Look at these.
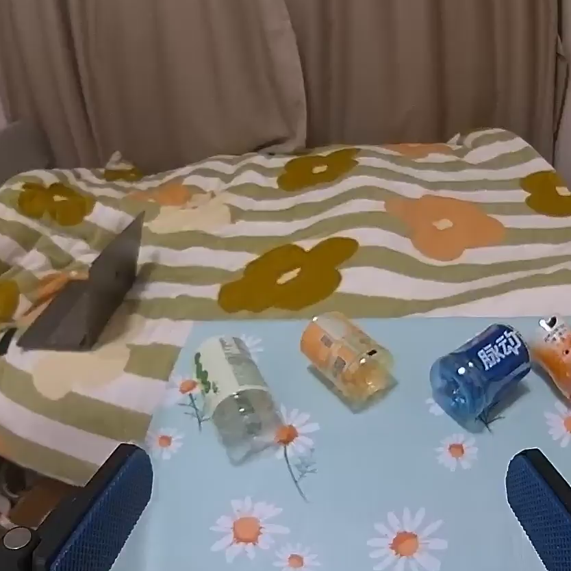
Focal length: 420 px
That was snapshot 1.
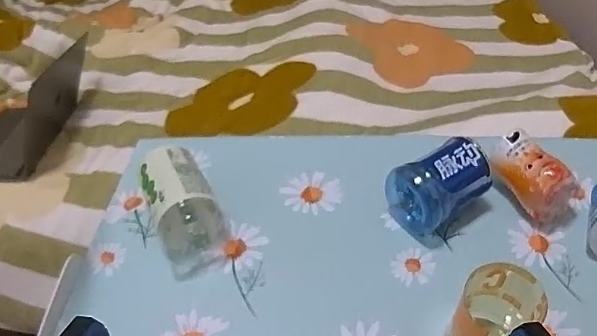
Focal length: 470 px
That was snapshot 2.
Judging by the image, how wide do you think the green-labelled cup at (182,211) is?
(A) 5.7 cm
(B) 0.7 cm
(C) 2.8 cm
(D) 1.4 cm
(A)
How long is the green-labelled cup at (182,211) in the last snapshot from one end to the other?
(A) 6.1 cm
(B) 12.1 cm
(B)
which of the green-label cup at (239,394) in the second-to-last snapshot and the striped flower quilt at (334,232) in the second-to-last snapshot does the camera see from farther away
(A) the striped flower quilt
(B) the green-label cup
(A)
